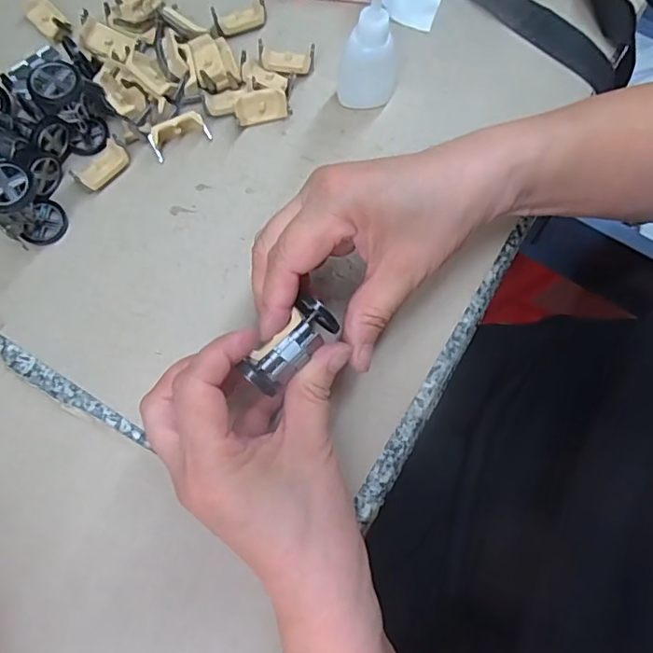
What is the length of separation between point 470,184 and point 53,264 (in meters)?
0.234

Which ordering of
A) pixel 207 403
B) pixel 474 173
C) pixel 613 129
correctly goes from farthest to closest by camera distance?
pixel 613 129 → pixel 474 173 → pixel 207 403

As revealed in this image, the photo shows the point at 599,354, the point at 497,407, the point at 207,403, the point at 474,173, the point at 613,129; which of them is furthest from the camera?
the point at 497,407

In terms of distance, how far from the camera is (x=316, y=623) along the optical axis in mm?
209

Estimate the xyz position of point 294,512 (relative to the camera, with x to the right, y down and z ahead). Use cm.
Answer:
(-1.3, 7.4, 20.6)

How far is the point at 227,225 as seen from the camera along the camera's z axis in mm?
313

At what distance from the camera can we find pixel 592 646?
0.603 ft

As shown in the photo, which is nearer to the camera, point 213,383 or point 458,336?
point 213,383

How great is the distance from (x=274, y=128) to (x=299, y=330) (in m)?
0.155

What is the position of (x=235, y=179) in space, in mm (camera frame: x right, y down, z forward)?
(-56, -91, 321)

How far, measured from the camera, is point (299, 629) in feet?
0.693

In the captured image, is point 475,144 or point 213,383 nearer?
point 213,383

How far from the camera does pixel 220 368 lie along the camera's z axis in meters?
0.216

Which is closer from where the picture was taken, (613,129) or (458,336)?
(613,129)

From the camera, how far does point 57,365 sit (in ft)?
0.941

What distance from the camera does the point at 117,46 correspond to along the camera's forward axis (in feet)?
1.086

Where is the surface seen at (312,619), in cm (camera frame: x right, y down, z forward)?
(-0.6, 11.8, 21.0)

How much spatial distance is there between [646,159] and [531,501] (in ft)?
0.617

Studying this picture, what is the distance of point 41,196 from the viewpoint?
0.304 m

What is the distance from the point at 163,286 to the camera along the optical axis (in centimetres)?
30.0

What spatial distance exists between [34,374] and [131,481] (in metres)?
0.081

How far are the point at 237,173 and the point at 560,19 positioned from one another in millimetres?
243

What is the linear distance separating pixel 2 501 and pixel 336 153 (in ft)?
0.882
